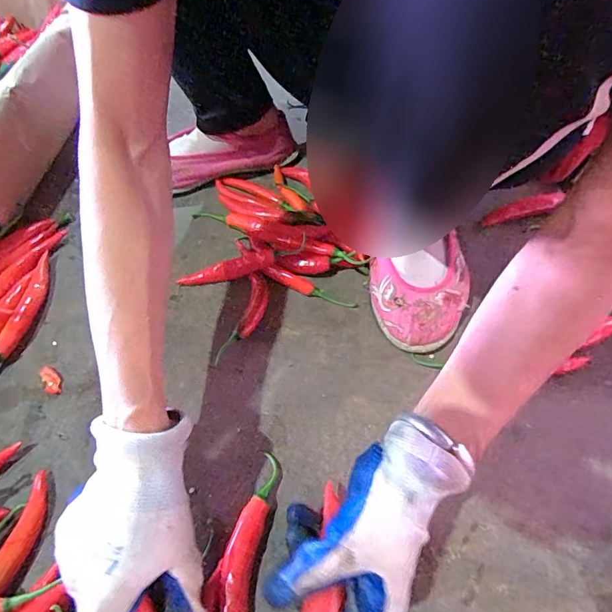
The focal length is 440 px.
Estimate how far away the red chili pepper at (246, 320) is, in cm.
45.7
